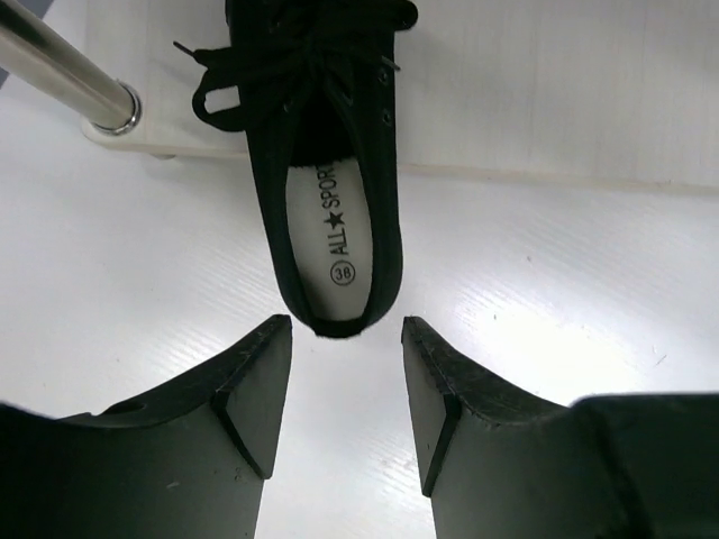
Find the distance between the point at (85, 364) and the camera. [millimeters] 308
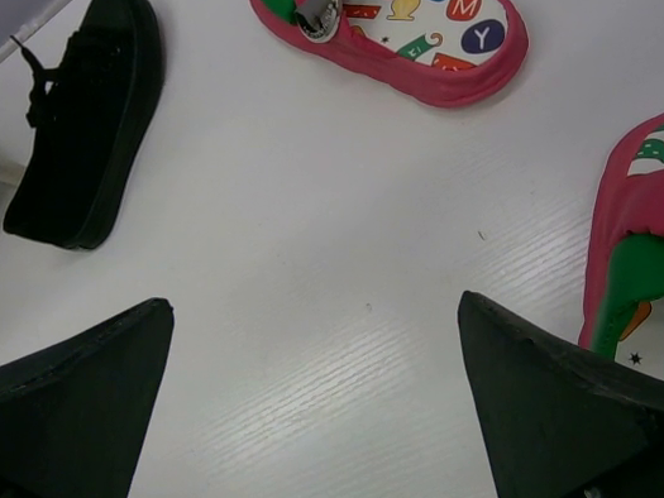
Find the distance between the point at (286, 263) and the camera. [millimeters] 383
